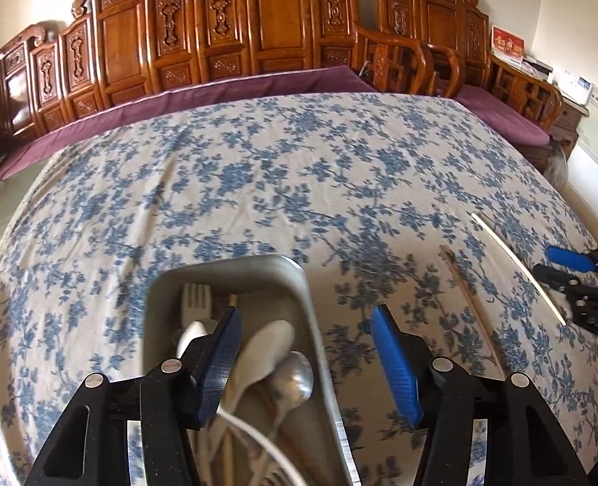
Q1. what is distance between the spot at pixel (x=258, y=187) and the spot at pixel (x=331, y=342)
(Unit: m) Leave out the unit.
A1. 0.213

Q2. what is distance between the spot at pixel (x=356, y=125) and the spot at pixel (x=357, y=280)
(Unit: m) Leave out the unit.
A2. 0.321

Q3. what is distance between the spot at pixel (x=229, y=273) and the spot at pixel (x=358, y=17)
(Unit: m) Leave out the unit.
A3. 1.267

Q4. Which is nearer to the camera, would you say: the spot at pixel (x=358, y=17) or the spot at pixel (x=309, y=133)?
A4. spot at pixel (x=309, y=133)

Q5. Distance from camera: which is greater, the spot at pixel (x=258, y=187) or the spot at pixel (x=357, y=280)?
A5. spot at pixel (x=258, y=187)

Q6. Please report the distance between the lens and the spot at pixel (x=331, y=342). (Unit: m) Leave out the unit.
A6. 0.220

